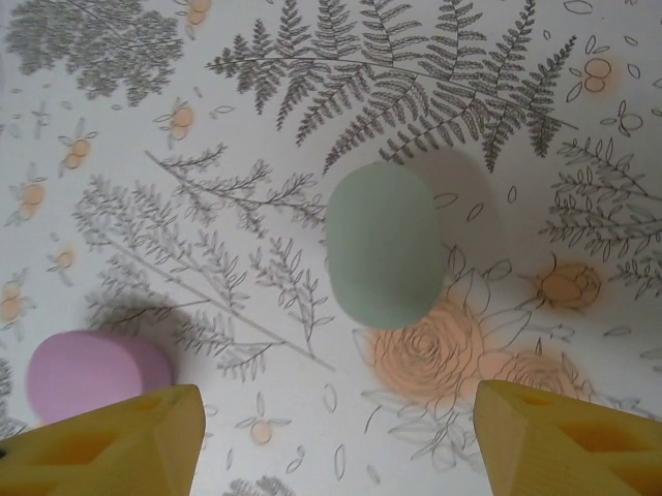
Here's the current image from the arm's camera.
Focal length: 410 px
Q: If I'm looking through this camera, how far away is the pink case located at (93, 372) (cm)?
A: Depth: 16.3 centimetres.
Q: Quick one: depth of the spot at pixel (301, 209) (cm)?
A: About 17.6 centimetres from the camera.
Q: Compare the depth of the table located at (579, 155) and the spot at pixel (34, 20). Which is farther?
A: The more distant is the spot at pixel (34, 20).
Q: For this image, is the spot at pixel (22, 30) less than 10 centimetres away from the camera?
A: No
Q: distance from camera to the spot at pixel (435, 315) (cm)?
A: It's 15.7 centimetres away.
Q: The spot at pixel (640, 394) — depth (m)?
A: Somewhere near 0.138 metres.
